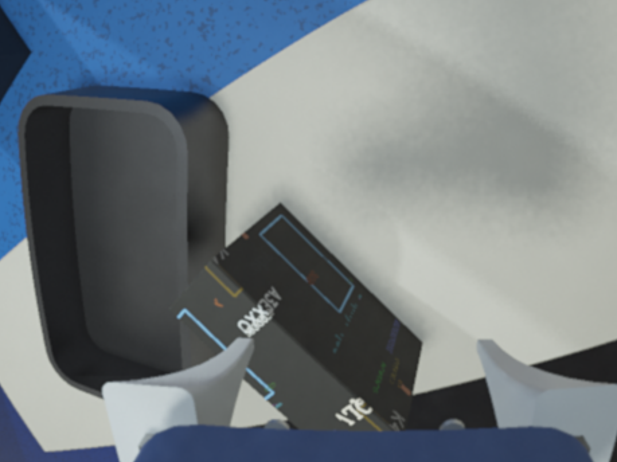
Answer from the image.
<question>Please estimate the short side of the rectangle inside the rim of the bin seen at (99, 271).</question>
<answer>11 cm</answer>
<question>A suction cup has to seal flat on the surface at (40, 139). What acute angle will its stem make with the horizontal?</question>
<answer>0°</answer>
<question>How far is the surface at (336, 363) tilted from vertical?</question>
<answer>0°</answer>
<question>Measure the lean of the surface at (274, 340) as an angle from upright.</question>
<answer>90°</answer>
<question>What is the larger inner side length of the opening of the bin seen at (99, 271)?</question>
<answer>18 cm</answer>
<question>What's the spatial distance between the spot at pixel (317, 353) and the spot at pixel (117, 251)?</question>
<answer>17 cm</answer>
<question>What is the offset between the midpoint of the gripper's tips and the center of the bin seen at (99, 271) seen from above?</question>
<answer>17 cm</answer>
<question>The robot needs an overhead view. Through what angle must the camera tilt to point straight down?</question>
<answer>26°</answer>
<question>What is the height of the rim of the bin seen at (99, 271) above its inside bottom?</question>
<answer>4 cm</answer>
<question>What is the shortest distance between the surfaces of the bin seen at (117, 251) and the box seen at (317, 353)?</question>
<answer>1 cm</answer>
